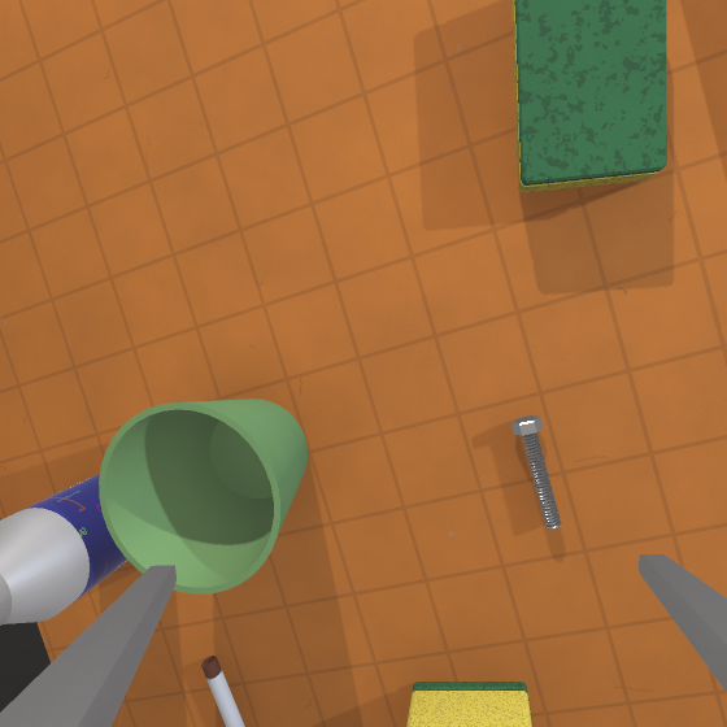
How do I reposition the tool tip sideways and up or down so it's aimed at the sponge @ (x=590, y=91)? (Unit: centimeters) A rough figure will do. 9 cm right, 12 cm up
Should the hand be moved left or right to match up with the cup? Left
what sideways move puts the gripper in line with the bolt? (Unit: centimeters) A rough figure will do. 8 cm right
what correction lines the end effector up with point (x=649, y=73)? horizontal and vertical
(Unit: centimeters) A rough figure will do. 11 cm right, 13 cm up
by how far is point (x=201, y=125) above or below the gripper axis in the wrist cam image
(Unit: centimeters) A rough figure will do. 12 cm up
